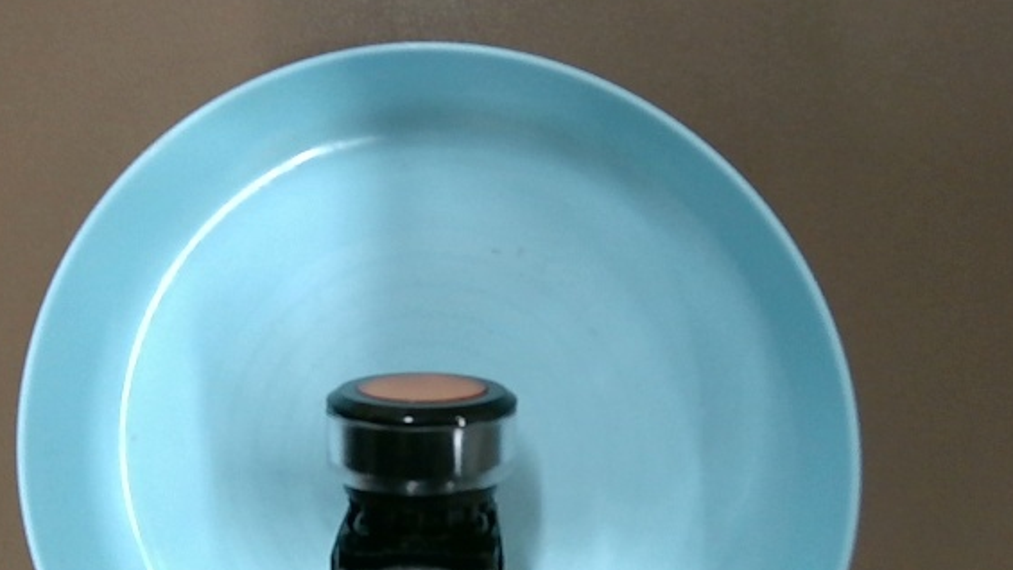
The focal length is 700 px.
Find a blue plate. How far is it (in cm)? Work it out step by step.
Location: (393, 207)
Edges: (32, 349), (850, 393)
Apparent span = sqrt((850 - 32)**2 + (393 - 349)**2) = 819 px
Actual span ~ 17.9 cm
Depth = focal length * actual span / apparent span = 700 * 17.9 / 819 = 15.3 cm
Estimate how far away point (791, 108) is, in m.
0.157
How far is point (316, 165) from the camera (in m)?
0.156
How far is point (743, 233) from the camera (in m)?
0.147
